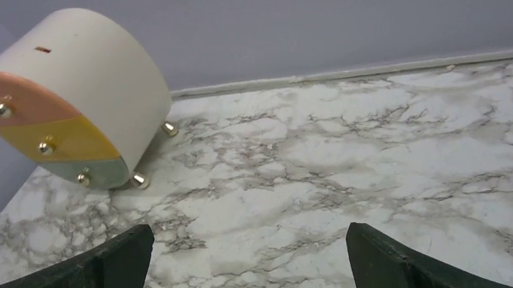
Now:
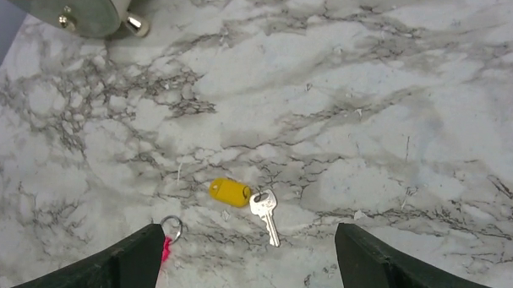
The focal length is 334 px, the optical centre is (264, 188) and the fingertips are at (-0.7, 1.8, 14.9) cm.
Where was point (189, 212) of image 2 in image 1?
out of view
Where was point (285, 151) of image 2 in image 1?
[264, 276]
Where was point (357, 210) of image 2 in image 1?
out of view
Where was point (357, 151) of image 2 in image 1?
[318, 273]
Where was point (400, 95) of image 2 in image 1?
[343, 231]
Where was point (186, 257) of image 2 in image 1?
out of view
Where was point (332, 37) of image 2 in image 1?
[292, 192]
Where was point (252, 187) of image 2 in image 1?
out of view
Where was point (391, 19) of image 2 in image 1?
[331, 181]
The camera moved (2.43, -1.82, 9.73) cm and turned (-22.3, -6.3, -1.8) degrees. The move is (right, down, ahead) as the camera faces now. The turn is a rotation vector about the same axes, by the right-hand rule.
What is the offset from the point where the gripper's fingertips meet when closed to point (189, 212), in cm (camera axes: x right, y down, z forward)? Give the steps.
Match in image 1: out of view, so can't triangulate
Estimated depth ≈ 33.3 cm
Right of the camera = (x - centre x) * depth / focal length = (189 - 264) * 33.3 / 334 = -7.5 cm
Down from the camera = (y - centre y) * depth / focal length = (212 - 188) * 33.3 / 334 = 2.4 cm
Offset = (right, down, depth) - fingertips = (-7.5, 2.4, 33.3) - (-0.7, 1.8, 14.9) = (-6.8, 0.6, 18.4) cm
Between the fingers? no
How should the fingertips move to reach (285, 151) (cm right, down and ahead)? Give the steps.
Match in image 1: (264, 276)
Lens distortion: small, but the shift is too small to rely on once the turn is undone
Estimated depth ≈ 30.6 cm
Right of the camera = (x - centre x) * depth / focal length = (285 - 264) * 30.6 / 334 = 1.9 cm
Down from the camera = (y - centre y) * depth / focal length = (151 - 188) * 30.6 / 334 = -3.4 cm
Offset = (right, down, depth) - fingertips = (1.9, -3.4, 30.6) - (-0.7, 1.8, 14.9) = (2.6, -5.2, 15.7) cm
Between the fingers? no
